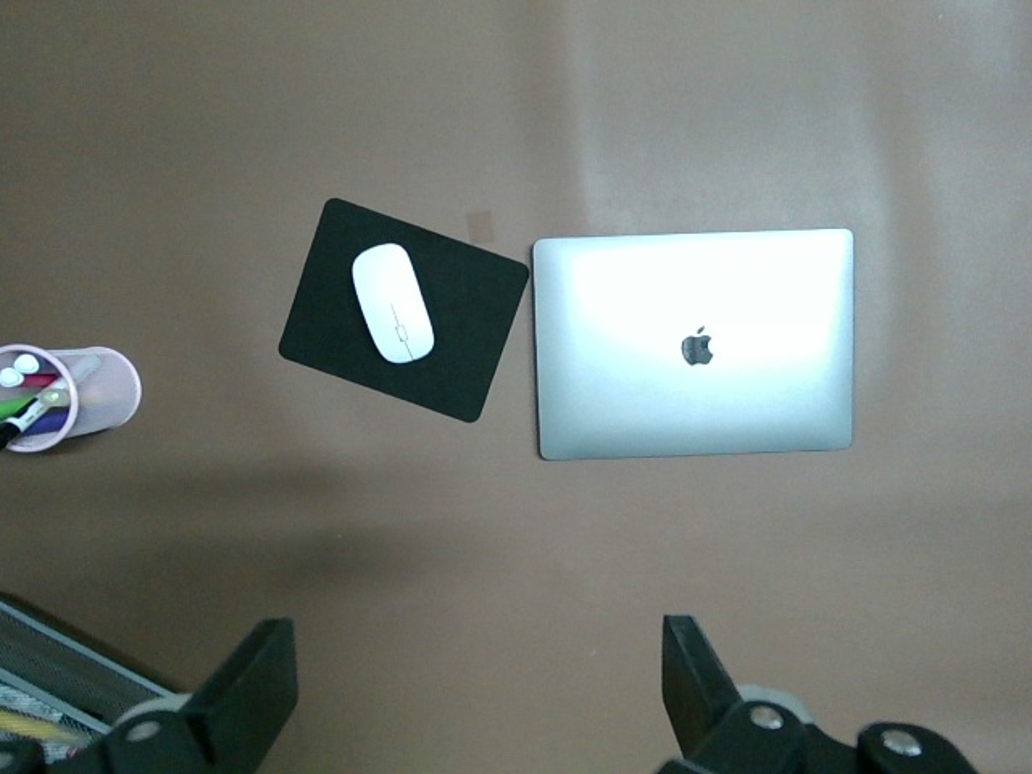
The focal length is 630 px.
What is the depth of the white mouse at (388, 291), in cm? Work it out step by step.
Real span ~ 11.1 cm
Opposite edges: (373, 246), (411, 360)
Apparent span = sqrt((411 - 373)**2 + (360 - 246)**2) = 120 px
Distance = focal length * real span / apparent span = 630 * 11.1 / 120 = 58.3 cm
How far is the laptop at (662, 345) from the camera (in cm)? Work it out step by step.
Real span ~ 30.0 cm
Opposite edges: (538, 349), (852, 339)
Apparent span = sqrt((852 - 538)**2 + (349 - 339)**2) = 314 px
Distance = focal length * real span / apparent span = 630 * 30.0 / 314 = 60.2 cm
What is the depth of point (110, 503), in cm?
62.7
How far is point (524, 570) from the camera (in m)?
0.625
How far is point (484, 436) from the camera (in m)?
0.614
